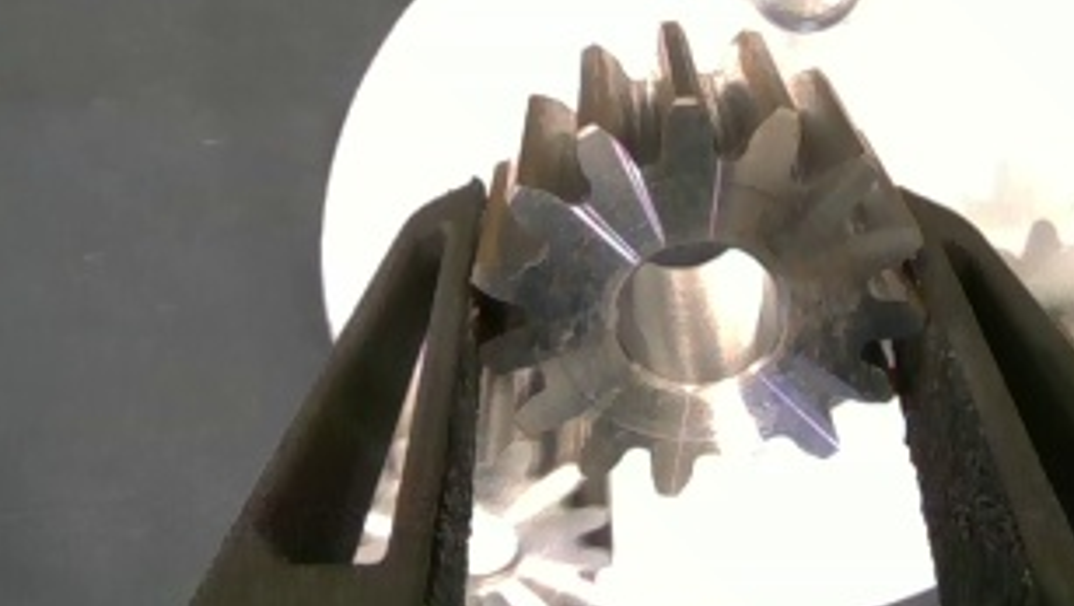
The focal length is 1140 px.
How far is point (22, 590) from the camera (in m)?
0.21
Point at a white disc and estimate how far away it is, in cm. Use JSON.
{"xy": [995, 57], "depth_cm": 17.1}
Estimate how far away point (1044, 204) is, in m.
0.18
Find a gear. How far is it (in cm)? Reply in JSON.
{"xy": [701, 243], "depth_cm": 10.4}
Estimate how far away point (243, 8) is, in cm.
17.0
